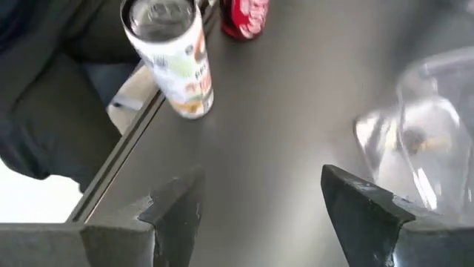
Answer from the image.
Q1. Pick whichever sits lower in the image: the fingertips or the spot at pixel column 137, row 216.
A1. The spot at pixel column 137, row 216 is lower in the image.

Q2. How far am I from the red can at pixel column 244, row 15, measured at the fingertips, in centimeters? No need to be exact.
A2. Approximately 25 cm.

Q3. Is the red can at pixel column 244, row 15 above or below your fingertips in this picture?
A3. In the picture, the red can at pixel column 244, row 15 is above the fingertips.

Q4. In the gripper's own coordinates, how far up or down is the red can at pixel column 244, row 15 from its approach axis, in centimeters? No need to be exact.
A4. Shift 9 cm up.

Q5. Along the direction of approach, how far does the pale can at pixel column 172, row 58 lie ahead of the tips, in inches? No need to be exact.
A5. Around 4 in to go.

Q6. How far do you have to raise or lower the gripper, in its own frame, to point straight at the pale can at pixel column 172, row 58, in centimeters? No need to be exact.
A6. Shift 5 cm up.

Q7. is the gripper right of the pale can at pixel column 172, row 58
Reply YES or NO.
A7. YES

